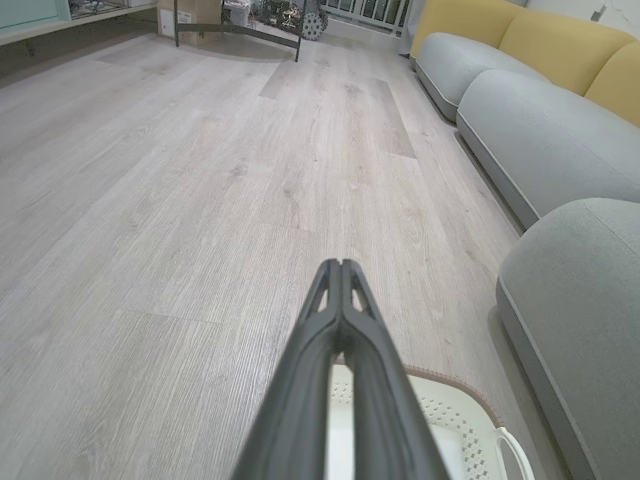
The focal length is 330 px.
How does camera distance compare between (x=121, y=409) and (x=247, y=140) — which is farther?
(x=247, y=140)

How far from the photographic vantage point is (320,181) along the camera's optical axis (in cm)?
106.8

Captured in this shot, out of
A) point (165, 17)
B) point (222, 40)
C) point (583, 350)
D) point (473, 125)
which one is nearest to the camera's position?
point (583, 350)

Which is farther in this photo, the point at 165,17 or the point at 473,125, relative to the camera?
the point at 165,17

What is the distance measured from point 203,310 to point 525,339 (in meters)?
0.609

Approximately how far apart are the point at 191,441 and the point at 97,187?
0.683 meters

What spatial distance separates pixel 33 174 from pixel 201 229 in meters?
0.465

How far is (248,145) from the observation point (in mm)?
1162

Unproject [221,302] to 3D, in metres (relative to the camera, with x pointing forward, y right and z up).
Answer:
(0.660, -0.194, -0.122)

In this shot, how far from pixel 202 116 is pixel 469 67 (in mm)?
1359

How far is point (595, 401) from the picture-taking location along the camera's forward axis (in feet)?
1.375

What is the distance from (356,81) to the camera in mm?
2079

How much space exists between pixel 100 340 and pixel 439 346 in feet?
2.045

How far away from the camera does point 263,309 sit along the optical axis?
663 mm

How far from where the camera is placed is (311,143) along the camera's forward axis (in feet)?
4.152

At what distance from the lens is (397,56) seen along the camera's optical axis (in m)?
3.056

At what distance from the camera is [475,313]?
0.747 meters

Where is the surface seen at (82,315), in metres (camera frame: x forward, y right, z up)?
(0.595, -0.415, -0.132)

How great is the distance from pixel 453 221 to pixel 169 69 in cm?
149.5

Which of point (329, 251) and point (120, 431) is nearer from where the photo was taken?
point (120, 431)

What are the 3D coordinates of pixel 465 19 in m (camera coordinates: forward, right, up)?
(2.362, 1.129, 1.732)

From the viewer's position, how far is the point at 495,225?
105.9 centimetres

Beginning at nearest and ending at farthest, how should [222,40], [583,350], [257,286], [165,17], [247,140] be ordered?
1. [583,350]
2. [257,286]
3. [247,140]
4. [165,17]
5. [222,40]
